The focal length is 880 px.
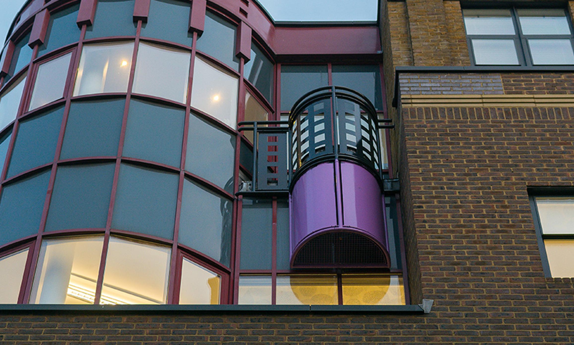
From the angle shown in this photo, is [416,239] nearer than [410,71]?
Yes

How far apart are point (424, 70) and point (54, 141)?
6164 millimetres

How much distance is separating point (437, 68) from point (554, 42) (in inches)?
119

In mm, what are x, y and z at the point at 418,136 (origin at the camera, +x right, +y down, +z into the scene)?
(2027, -563, 13537)

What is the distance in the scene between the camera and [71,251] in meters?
12.5

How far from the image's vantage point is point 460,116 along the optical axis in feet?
45.4

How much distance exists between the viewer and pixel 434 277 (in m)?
11.8

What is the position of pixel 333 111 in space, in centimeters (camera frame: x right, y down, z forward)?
(78, -102, 1458)

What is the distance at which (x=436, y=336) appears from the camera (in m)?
11.1

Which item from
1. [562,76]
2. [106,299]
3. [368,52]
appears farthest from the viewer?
[368,52]

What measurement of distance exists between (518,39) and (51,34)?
8677mm

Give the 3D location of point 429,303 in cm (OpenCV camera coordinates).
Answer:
(186, 172, 1143)

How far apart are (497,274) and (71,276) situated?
586 cm

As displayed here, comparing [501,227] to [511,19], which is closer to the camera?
[501,227]

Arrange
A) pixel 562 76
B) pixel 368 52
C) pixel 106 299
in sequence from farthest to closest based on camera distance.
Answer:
pixel 368 52, pixel 562 76, pixel 106 299

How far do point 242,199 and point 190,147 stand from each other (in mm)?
1224

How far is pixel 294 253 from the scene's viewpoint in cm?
1359

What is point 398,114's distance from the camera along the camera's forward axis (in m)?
14.7

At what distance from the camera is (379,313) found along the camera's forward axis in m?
11.3

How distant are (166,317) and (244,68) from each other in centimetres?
649

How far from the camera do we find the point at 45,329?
11.1m

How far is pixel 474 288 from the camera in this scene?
458 inches

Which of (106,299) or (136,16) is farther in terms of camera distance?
(136,16)
